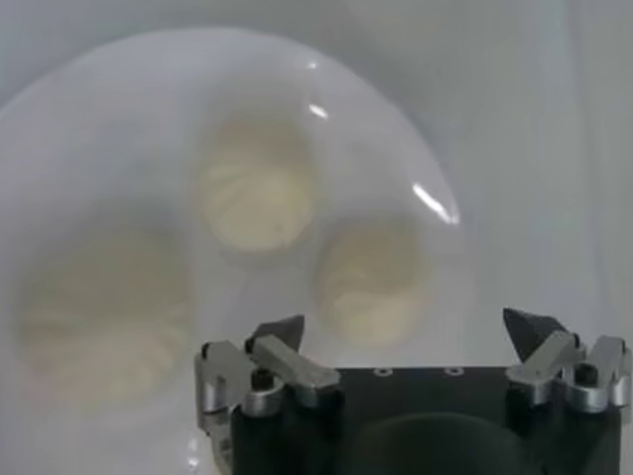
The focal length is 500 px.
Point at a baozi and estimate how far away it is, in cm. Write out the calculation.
Pixel: (373, 280)
Edge pixels: (371, 220), (371, 347)
Apparent size = 347 - 220 = 127 px
Actual size ≈ 8.8 cm
Distance from the camera = focal length * actual size / apparent size = 500 * 8.8 / 127 = 34.6 cm
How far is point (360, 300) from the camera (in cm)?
34.2
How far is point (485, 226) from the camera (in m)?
0.44
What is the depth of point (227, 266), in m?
0.29
